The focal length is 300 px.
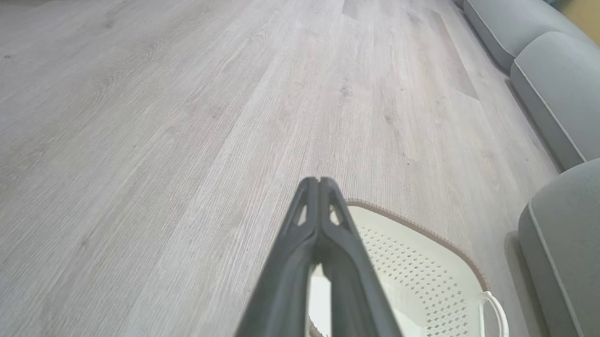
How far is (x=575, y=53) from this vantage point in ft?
4.03

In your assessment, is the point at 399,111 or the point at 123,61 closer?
the point at 123,61

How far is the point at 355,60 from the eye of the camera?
1209 mm

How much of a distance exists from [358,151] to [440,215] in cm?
27.5

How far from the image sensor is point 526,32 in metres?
1.57

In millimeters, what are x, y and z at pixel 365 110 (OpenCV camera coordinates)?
(215, -193, 983)

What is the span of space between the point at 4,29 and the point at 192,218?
27.72 inches

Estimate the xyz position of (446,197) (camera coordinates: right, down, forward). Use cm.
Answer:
(41.2, 8.3, 82.9)

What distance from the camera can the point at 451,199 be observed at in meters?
0.83

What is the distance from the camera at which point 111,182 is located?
1.906 feet

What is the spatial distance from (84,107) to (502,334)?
86.8 cm

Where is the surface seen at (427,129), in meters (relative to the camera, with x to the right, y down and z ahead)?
(0.448, -0.138, 1.031)

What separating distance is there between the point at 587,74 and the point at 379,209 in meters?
1.32

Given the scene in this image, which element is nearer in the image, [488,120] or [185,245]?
[185,245]

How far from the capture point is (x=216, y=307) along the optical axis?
497 millimetres

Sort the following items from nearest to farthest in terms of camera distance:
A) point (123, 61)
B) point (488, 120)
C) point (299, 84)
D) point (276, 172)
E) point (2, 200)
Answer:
point (2, 200) → point (276, 172) → point (123, 61) → point (299, 84) → point (488, 120)

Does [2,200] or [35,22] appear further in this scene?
[35,22]

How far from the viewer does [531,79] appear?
1.42m

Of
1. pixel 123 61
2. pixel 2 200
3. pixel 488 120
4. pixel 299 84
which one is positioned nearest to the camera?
pixel 2 200

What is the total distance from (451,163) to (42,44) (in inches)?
46.33

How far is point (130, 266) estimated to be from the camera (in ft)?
1.64

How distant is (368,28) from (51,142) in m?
1.39

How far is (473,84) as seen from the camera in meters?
1.47
